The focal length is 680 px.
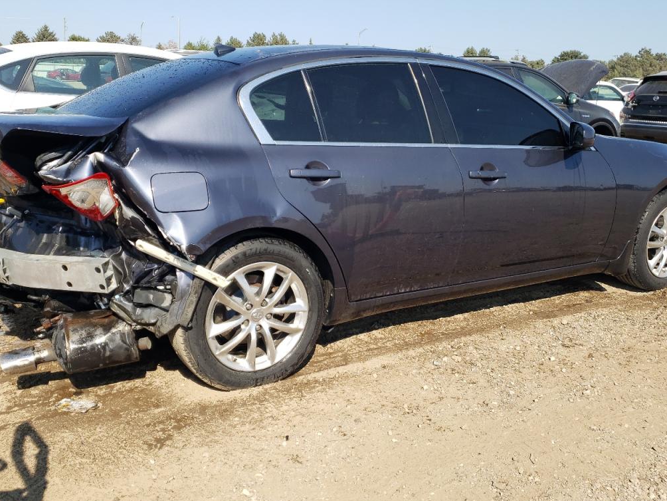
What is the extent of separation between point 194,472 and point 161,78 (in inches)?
81.1

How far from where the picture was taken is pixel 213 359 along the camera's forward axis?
3.39 m

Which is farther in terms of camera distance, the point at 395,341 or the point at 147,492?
the point at 395,341

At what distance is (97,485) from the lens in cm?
278

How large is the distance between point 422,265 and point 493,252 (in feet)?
1.84

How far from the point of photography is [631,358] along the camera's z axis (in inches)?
162

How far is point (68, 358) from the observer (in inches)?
125

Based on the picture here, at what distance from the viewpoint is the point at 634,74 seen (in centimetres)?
5450

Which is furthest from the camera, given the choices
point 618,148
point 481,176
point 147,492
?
point 618,148

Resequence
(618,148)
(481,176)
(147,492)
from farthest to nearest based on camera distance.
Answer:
(618,148) → (481,176) → (147,492)

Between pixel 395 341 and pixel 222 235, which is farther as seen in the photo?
pixel 395 341

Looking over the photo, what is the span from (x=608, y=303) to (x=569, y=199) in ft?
3.46

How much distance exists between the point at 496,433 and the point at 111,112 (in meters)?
2.42

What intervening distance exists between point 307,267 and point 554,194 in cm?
183

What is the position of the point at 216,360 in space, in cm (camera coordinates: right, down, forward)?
(-57, 54, 341)

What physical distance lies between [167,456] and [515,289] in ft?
10.7

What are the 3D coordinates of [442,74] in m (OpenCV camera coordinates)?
(0.67, -1.07, 4.15)

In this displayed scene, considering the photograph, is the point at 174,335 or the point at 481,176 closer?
the point at 174,335

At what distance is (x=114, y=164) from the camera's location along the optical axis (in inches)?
122

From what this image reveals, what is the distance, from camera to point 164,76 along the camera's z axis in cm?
373

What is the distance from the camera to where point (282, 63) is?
3.66 metres

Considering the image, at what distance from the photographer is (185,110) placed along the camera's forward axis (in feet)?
10.9

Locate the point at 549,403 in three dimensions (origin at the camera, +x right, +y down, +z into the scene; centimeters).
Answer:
(111, 78, 353)
